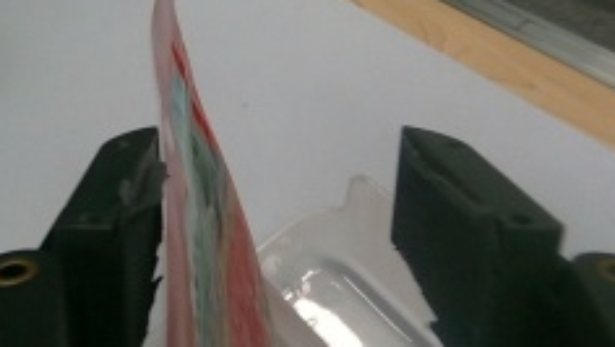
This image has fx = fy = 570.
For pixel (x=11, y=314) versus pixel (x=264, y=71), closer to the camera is pixel (x=11, y=314).
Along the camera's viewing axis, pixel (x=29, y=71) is 46 centimetres out.
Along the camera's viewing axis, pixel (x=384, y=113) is 41 centimetres out.
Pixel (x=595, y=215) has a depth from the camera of 36 centimetres.
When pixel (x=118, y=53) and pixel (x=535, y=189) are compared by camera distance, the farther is pixel (x=118, y=53).
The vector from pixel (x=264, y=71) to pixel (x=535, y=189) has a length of 20 centimetres.
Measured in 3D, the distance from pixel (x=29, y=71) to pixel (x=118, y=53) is 8 centimetres.
